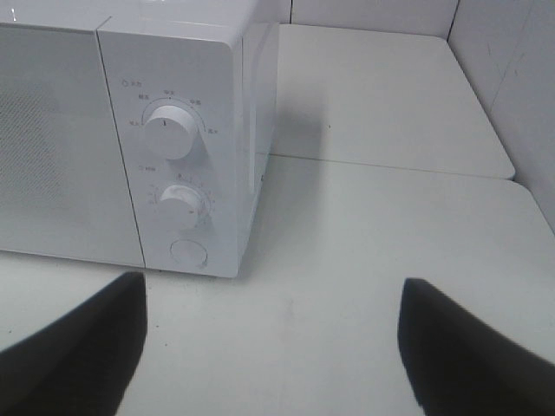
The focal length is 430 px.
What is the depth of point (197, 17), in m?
0.308
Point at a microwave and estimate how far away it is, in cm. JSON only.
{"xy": [137, 103], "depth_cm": 31.3}
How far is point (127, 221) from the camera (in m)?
0.388
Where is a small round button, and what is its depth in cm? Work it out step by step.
Position in the image: (187, 251)
Edge pixels: (170, 249), (206, 256)
Apparent size = sqrt((206 - 170)^2 + (256 - 249)^2) = 37 px
Actual size: about 3.5 cm
Distance from the camera = focal length * actual size / apparent size = 430 * 3.5 / 37 = 40.7 cm
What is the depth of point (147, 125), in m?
0.307
